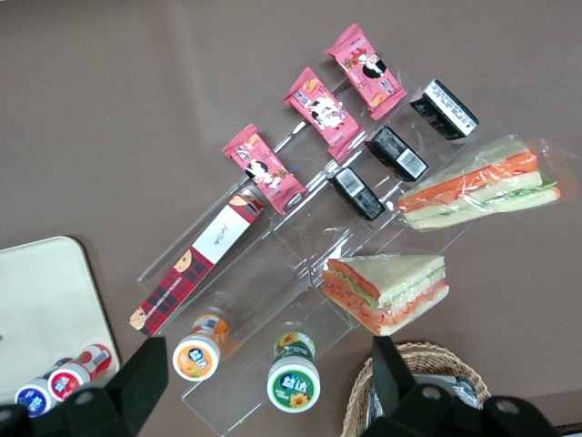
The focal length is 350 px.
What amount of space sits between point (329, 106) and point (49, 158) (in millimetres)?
457

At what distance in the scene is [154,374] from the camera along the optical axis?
126 mm

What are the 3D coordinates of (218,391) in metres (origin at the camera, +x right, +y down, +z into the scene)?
(-0.133, 0.301, 0.609)

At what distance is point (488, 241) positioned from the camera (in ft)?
1.862

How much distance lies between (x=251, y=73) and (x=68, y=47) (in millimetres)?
288

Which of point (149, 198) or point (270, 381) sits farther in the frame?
point (149, 198)

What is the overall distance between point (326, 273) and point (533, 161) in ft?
0.763

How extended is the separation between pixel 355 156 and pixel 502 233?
0.277 meters

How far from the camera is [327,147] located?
21.68 inches

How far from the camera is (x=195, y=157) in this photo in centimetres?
55.9

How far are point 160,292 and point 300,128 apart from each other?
0.316m

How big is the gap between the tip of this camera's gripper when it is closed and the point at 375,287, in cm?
19.1

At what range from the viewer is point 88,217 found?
575 mm

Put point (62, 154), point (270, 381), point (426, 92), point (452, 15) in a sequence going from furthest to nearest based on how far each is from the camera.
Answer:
point (62, 154) → point (452, 15) → point (426, 92) → point (270, 381)

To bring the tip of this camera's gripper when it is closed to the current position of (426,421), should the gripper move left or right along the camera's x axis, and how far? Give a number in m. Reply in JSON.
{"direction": "right", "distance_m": 0.041}

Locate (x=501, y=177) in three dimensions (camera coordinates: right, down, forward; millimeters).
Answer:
(189, -38, 318)

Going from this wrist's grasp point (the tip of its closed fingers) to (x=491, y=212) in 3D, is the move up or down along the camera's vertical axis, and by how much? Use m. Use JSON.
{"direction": "up", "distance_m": 0.059}

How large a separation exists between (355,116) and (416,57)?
0.129m

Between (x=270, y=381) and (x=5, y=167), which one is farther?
(x=5, y=167)

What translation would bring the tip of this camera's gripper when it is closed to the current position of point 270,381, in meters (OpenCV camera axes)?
(-0.015, 0.113, 0.204)

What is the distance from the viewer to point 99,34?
53.7cm

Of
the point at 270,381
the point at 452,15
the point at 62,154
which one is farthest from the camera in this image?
the point at 62,154

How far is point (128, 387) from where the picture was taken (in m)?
0.106

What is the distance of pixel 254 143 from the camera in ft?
1.599

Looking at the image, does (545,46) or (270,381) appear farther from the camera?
(545,46)

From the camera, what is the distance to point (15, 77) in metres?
0.548

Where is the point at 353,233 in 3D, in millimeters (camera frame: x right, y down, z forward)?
(94, 24, 567)
